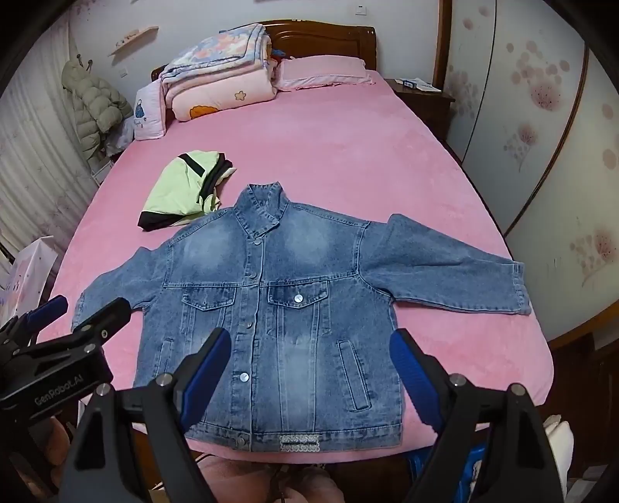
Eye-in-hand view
distance from camera to the surface at <263, 402>: 34.9 centimeters
distance from camera to the surface at <439, 194>: 59.6 centimeters
distance from camera to the surface at <299, 289>: 47.3 centimeters
